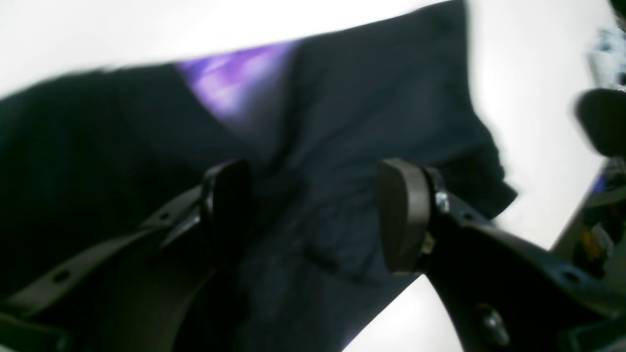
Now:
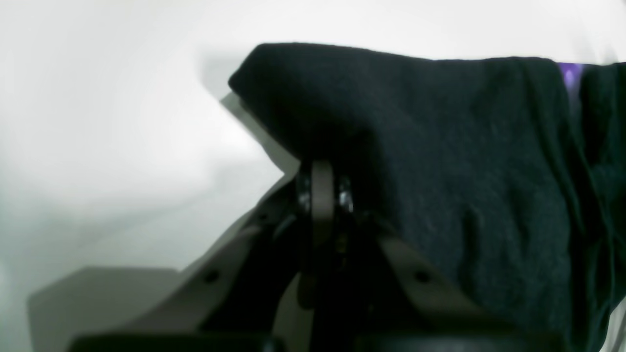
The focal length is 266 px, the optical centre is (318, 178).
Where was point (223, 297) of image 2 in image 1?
on the gripper
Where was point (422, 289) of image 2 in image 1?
on the gripper
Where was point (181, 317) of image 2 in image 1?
on the gripper
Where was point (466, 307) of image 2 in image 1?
on the gripper
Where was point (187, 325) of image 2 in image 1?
on the gripper
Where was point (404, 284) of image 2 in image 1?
on the gripper
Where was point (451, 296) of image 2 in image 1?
on the gripper
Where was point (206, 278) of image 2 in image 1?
on the gripper
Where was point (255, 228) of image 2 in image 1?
on the gripper
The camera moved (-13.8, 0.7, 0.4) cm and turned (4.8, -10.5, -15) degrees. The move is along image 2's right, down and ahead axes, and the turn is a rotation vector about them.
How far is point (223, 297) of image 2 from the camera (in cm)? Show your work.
Match in image 1: it moves with the camera, so can't triangulate
Depth by eye: about 5.7 cm
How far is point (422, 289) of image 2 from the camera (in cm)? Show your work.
Match in image 1: it moves with the camera, so can't triangulate
Depth by eye: about 5.9 cm
